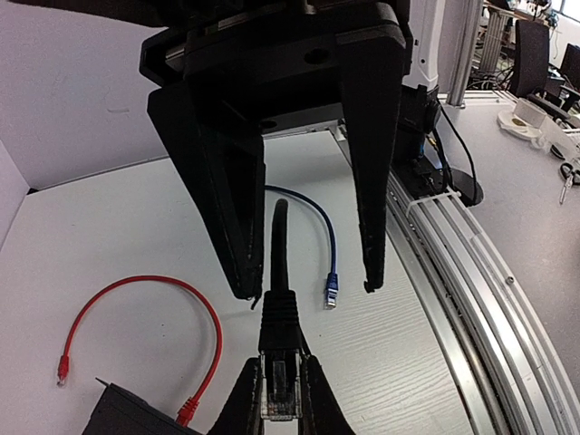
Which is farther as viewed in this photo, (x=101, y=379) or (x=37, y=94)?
(x=37, y=94)

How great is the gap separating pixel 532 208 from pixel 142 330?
24.55 inches

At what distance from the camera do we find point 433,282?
0.35m

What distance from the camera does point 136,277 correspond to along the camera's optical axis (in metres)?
0.39

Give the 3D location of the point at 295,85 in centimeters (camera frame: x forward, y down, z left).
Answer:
(11.8, -5.1, -0.6)

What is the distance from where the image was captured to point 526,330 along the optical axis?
0.913 ft

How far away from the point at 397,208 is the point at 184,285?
32.2 centimetres

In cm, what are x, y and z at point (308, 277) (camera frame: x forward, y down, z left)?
(37.7, 8.1, -3.3)

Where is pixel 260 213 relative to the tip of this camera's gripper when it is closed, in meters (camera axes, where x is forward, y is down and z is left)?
(0.042, -0.052, 0.009)

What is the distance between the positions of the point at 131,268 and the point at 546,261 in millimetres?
611

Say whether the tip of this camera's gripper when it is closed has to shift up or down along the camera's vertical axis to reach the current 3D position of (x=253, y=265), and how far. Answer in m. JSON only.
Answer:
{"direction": "up", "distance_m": 0.032}

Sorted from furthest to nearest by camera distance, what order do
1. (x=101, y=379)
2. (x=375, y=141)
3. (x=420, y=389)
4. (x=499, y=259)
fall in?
1. (x=499, y=259)
2. (x=101, y=379)
3. (x=420, y=389)
4. (x=375, y=141)

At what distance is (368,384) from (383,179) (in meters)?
0.28

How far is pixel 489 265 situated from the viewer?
13.61 inches

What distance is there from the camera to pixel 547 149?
0.51 m

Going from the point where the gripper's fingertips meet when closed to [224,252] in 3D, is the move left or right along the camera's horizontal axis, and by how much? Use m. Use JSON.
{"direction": "left", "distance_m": 0.020}

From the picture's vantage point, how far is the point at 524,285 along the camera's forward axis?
31.9 cm

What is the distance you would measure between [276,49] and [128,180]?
1.778 feet

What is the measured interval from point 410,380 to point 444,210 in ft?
0.84

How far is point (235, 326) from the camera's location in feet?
1.11

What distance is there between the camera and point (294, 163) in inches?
21.03

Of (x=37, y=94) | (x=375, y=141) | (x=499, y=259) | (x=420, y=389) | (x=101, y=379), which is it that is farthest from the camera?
(x=37, y=94)

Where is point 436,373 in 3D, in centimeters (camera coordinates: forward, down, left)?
(27.6, 17.6, -16.9)

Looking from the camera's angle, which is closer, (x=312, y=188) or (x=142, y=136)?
(x=312, y=188)

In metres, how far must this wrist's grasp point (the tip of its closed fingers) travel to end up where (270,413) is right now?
0.03

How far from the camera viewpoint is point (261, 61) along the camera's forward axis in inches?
3.54

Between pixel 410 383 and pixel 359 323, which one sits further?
pixel 359 323
